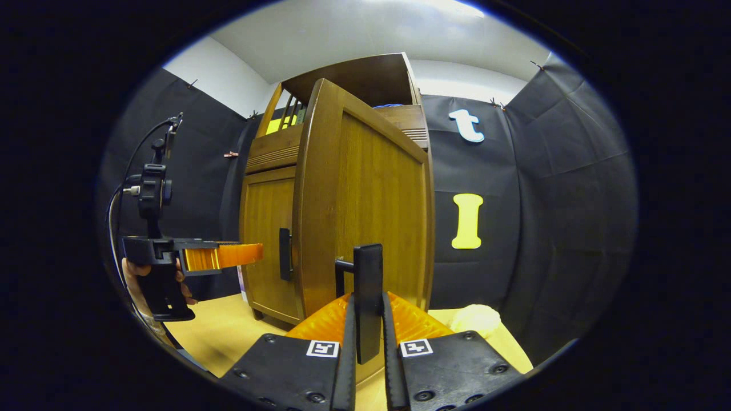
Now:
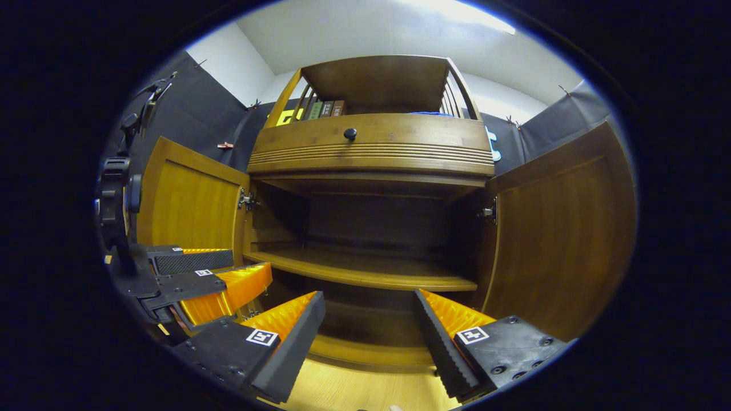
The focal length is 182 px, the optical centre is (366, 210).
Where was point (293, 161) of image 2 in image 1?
[276, 161]
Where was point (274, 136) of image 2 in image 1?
[263, 144]
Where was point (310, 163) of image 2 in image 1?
[287, 161]
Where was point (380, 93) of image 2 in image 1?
[355, 94]
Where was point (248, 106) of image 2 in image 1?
[247, 117]
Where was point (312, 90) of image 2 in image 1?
[295, 99]
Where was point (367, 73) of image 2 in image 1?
[339, 78]
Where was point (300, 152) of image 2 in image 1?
[280, 154]
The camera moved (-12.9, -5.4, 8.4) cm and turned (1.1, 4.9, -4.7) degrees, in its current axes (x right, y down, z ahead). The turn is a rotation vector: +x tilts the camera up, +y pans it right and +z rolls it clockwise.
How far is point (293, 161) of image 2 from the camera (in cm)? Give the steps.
Match in image 1: (276, 161)
Lens distortion: too large to triangulate
Depth by eye ≈ 35.9 cm
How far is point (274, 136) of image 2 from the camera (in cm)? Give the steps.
Match in image 1: (263, 144)
Lens distortion: too large to triangulate
Depth by eye ≈ 38.6 cm
